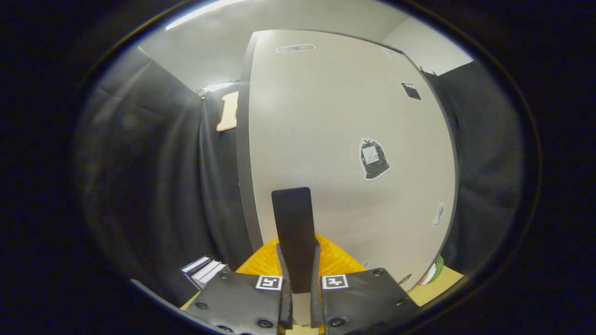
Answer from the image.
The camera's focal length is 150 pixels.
the point at x=275, y=273 distance from lens: 7.5 centimeters
spatial distance the point at x=218, y=141 to the point at x=200, y=103: 43.3 centimeters
viewer distance to the point at x=193, y=126: 72.4 centimeters
